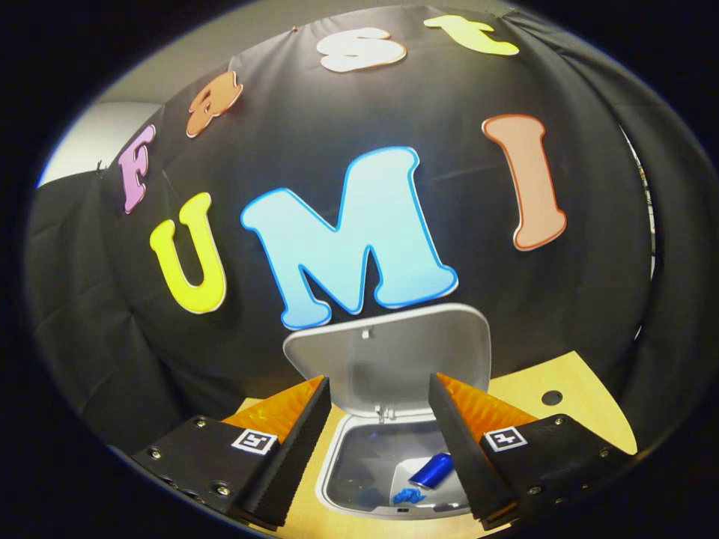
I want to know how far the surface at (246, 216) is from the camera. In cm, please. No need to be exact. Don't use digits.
Forty-two centimetres.
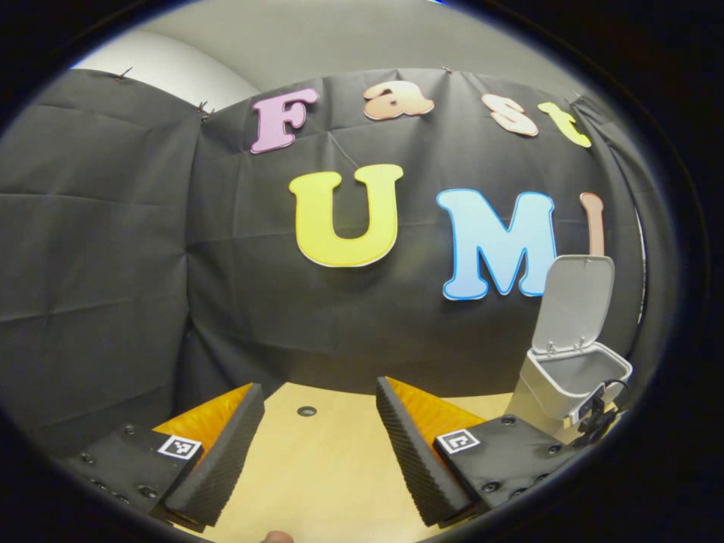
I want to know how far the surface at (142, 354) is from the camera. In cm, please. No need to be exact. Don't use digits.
Fifty-two centimetres.
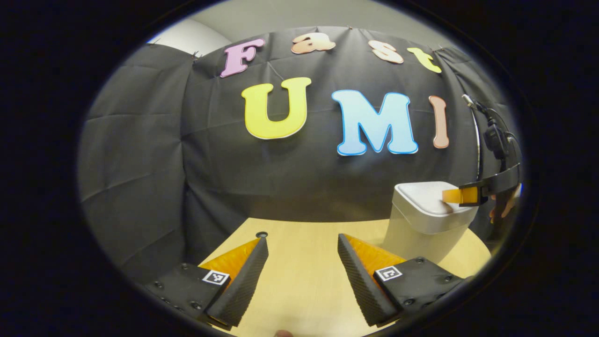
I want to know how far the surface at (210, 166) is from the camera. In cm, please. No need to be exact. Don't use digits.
Seventy-four centimetres.
